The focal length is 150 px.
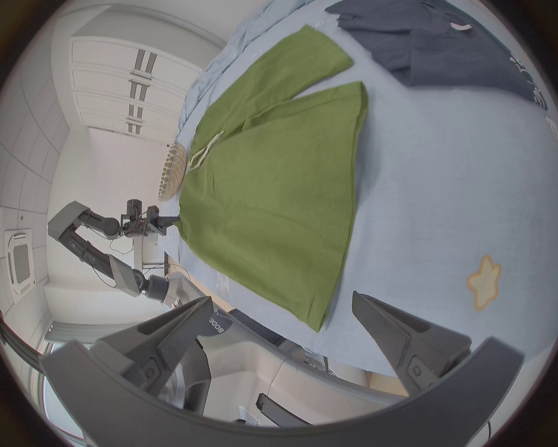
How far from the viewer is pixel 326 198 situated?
0.13m

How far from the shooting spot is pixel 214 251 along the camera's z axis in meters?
0.26

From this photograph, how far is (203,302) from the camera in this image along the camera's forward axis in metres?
0.08

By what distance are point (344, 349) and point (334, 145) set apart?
0.621ft

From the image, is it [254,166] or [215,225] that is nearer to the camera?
[254,166]

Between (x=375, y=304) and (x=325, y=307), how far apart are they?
0.06m

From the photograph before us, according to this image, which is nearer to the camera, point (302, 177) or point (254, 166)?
point (302, 177)

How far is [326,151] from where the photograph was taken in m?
0.12

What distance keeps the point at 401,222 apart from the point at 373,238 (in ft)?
0.09

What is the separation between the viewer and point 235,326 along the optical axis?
222mm

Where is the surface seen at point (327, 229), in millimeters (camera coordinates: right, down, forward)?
(45, 5, 133)

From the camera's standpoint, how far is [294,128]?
150 millimetres

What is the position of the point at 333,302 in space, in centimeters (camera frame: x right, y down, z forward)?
(5.2, 7.3, 12.6)

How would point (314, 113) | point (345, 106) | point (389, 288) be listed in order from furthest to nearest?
point (314, 113) > point (345, 106) > point (389, 288)

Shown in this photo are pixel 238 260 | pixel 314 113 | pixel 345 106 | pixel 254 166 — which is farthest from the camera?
pixel 238 260

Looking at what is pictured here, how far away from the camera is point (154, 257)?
2628 mm

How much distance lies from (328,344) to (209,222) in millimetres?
276

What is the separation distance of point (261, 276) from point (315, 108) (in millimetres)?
206

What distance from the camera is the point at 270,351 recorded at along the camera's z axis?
0.546ft

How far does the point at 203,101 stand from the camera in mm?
613

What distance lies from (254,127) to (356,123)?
15.5 cm

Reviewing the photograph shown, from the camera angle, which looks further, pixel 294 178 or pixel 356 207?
pixel 294 178

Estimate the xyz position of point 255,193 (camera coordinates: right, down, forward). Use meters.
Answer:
(-0.030, -0.039, 0.190)
